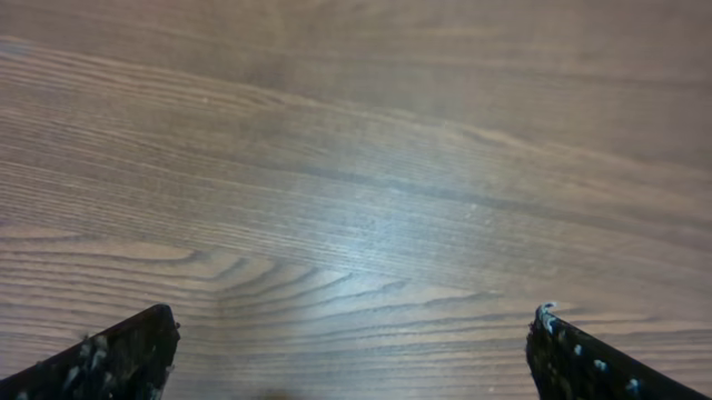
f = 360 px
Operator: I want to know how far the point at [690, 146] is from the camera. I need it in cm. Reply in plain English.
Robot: Seen from the camera, the point at [690, 146] lies at a depth of 40.3cm.
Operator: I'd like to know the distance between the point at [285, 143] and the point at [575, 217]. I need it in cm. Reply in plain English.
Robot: Straight-line distance, the point at [285, 143] to the point at [575, 217]: 29.6cm.
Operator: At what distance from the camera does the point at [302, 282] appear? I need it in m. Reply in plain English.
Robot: The estimated depth of the point at [302, 282] from the camera is 0.310m.
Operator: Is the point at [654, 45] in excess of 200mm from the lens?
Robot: Yes
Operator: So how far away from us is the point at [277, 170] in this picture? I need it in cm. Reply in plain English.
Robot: The depth of the point at [277, 170] is 33.0cm.
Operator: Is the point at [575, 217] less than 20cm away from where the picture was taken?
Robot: No
